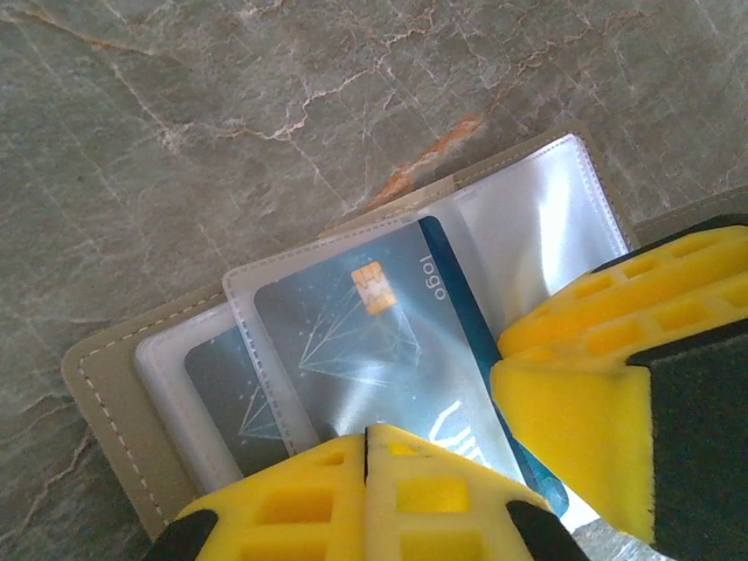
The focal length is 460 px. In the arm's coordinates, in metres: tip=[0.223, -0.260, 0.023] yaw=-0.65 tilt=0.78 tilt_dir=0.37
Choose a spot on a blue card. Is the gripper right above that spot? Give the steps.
Blue card: at (374, 333)
Spot straight below the gripper: (343, 441)
Gap right in the image ≈ 0.004 m
Gap up in the image ≈ 0.024 m
Image right, in the arm's axes = (cos(yaw), sin(yaw)) = (cos(-0.65), sin(-0.65)) = (0.796, -0.605)
Image up, in the arm's axes = (-sin(yaw), cos(yaw)) = (0.605, 0.796)
Move = gap right * image right + gap up * image up = 0.004 * (0.796, -0.605) + 0.024 * (0.605, 0.796) = (0.018, 0.017) m
New position = tip + move = (0.223, -0.260) + (0.018, 0.017) = (0.241, -0.243) m
Length of the move = sqrt(0.018^2 + 0.017^2) = 0.025 m
Lined up (within 0.02 m)? 0.025 >= 0.02, so no
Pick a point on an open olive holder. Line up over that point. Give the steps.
Open olive holder: at (111, 392)
Spot straight below the gripper: (343, 441)
Gap right in the image ≈ -0.048 m
Gap up in the image ≈ 0.012 m
Image right, in the arm's axes = (cos(yaw), sin(yaw)) = (cos(-0.65), sin(-0.65)) = (0.796, -0.605)
Image up, in the arm's axes = (-sin(yaw), cos(yaw)) = (0.605, 0.796)
Move = gap right * image right + gap up * image up = -0.048 * (0.796, -0.605) + 0.012 * (0.605, 0.796) = (-0.031, 0.039) m
New position = tip + move = (0.223, -0.260) + (-0.031, 0.039) = (0.192, -0.221) m
Length of the move = sqrt((-0.031)^2 + 0.039^2) = 0.050 m
Lined up before the move (within 0.02 m)? 0.050 >= 0.02, so no
